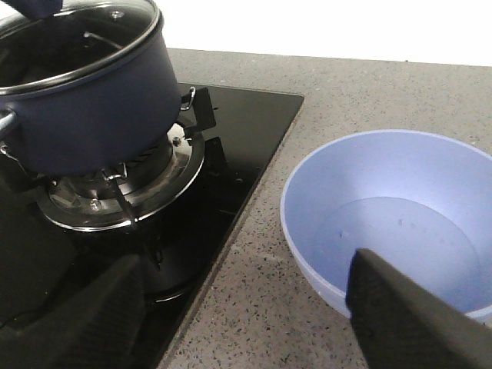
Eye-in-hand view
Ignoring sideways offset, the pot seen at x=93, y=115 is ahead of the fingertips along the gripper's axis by 17.5 centimeters.
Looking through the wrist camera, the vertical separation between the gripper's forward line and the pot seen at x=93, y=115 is 1.6 centimeters up.
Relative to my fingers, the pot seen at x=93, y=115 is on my left.
